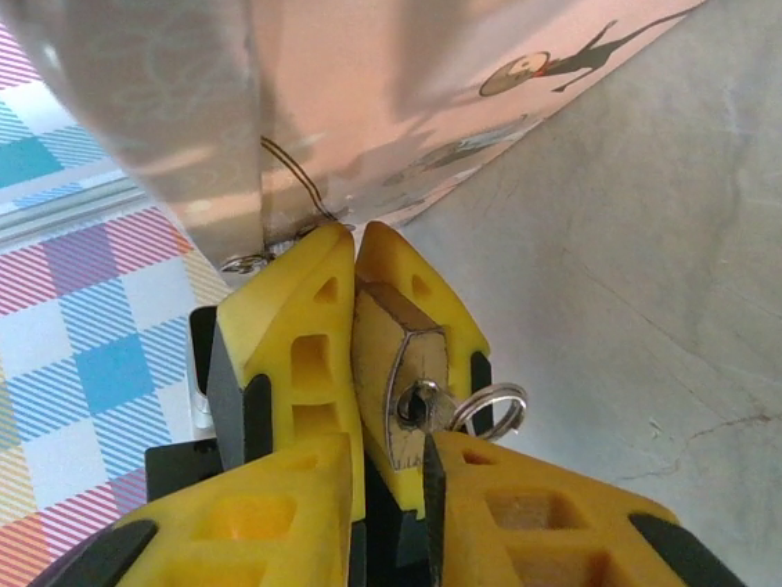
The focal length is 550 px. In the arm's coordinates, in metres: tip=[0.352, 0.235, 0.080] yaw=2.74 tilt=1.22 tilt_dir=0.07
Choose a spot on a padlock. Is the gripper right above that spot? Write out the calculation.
Padlock: at (395, 353)
Going straight down, the gripper lands at: (698, 327)
Offset right in the image ≈ -0.016 m
Offset up in the image ≈ 0.005 m, after correcting for the viewing angle (in raw pixels, the point is below the landing spot)
Image right, in the arm's axes = (cos(yaw), sin(yaw)) = (cos(2.74), sin(2.74)) = (-0.920, 0.391)
Image up, in the arm's axes = (-sin(yaw), cos(yaw)) = (-0.391, -0.920)
Move = offset right · image right + offset up · image up = -0.016 · (-0.920, 0.391) + 0.005 · (-0.391, -0.920) = (0.013, -0.011) m
Goal = tip + move = (0.352, 0.235) + (0.013, -0.011) = (0.365, 0.224) m
Distance to move = √(0.013² + (-0.011)²) = 0.017 m
Lined up (within 0.02 m)? 0.017 < 0.02, so yes
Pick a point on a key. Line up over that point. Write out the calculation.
Key: at (438, 411)
Going straight down, the gripper lands at: (698, 327)
Offset right in the image ≈ -0.007 m
Offset up in the image ≈ -0.005 m
Image right, in the arm's axes = (cos(yaw), sin(yaw)) = (cos(2.74), sin(2.74)) = (-0.920, 0.391)
Image up, in the arm's axes = (-sin(yaw), cos(yaw)) = (-0.391, -0.920)
Move = offset right · image right + offset up · image up = -0.007 · (-0.920, 0.391) + (-0.005) · (-0.391, -0.920) = (0.008, 0.002) m
Goal = tip + move = (0.352, 0.235) + (0.008, 0.002) = (0.360, 0.237) m
Distance to move = √(0.008² + 0.002²) = 0.008 m
Already lined up (within 0.02 m)? 0.008 < 0.02, so yes
